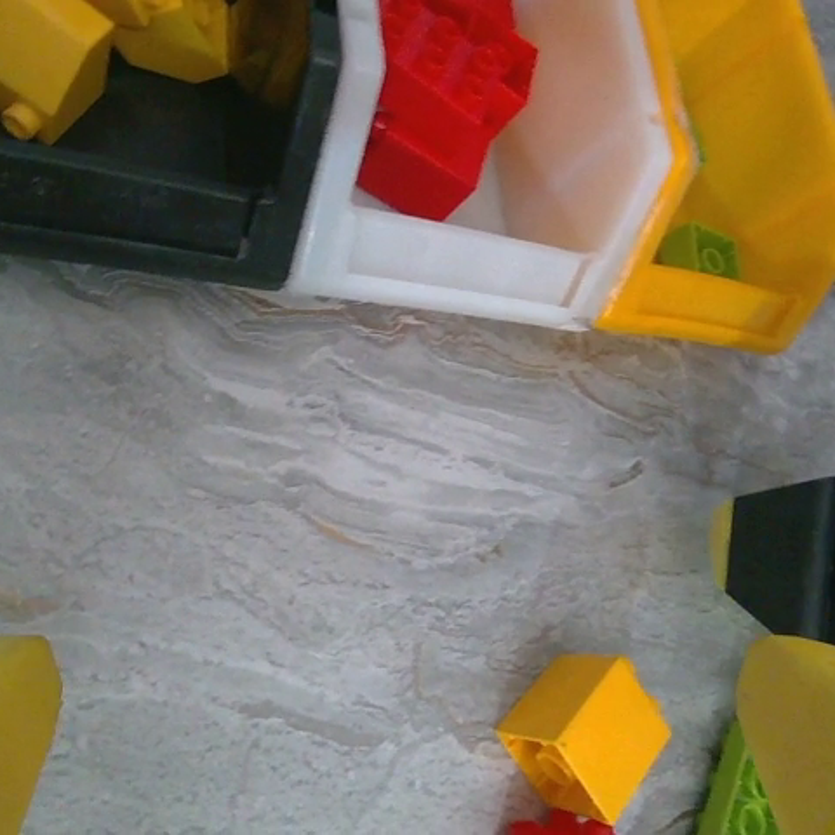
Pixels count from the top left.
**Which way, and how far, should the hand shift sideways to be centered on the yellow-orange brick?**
5.9 cm right

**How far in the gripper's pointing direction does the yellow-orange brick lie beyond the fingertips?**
7.7 cm

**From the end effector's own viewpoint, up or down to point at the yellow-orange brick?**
down

